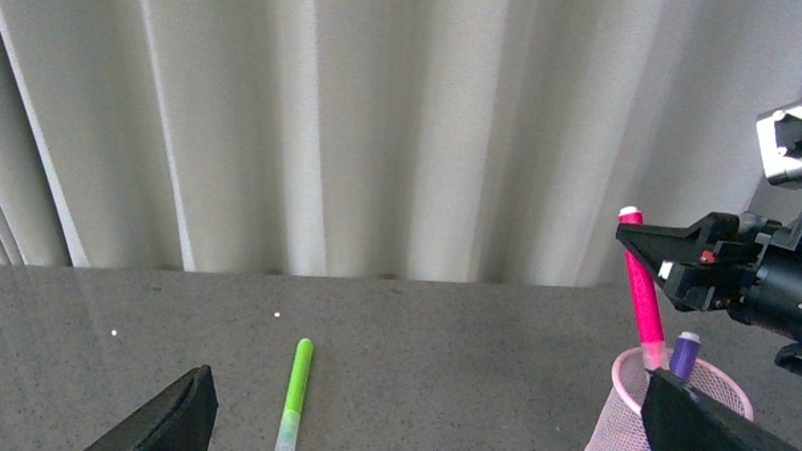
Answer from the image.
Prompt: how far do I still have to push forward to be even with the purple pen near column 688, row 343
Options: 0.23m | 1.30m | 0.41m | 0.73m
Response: 0.23m

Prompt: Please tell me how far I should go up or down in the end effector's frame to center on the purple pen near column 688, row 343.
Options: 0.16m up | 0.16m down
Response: 0.16m down

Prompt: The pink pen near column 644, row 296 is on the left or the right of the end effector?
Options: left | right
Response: right

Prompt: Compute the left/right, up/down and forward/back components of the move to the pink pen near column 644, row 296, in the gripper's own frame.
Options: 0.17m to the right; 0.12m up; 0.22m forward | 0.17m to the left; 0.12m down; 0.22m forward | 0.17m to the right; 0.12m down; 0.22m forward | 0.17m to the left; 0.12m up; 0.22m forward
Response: 0.17m to the right; 0.12m down; 0.22m forward

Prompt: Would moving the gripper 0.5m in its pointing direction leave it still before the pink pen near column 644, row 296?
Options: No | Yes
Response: No

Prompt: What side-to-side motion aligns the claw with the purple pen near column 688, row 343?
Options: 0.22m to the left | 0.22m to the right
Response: 0.22m to the right

